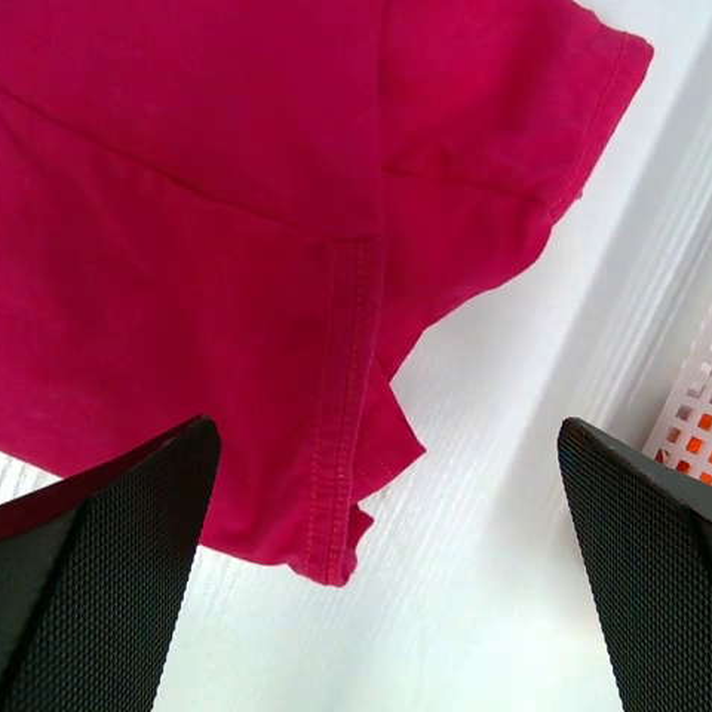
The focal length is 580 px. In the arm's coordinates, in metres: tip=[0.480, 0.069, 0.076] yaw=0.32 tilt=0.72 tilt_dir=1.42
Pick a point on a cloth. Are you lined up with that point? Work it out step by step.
Cloth: at (206, 206)
Going straight down, the gripper lands at: (360, 403)
Gap right in the picture ≈ -0.037 m
Gap up in the picture ≈ 0.053 m
Picture right, in the arm's axes = (cos(yaw), sin(yaw)) = (cos(0.32), sin(0.32)) = (0.949, 0.315)
Picture up, in the arm's axes = (-sin(yaw), cos(yaw)) = (-0.315, 0.949)
Move = gap right * picture right + gap up * picture up = -0.037 * (0.949, 0.315) + 0.053 * (-0.315, 0.949) = (-0.052, 0.039) m
New position = tip + move = (0.480, 0.069) + (-0.052, 0.039) = (0.428, 0.108) m
Distance to move = sqrt((-0.052)^2 + 0.039^2) = 0.065 m
Lined up (within 0.02 m)? 0.065 >= 0.02, so no
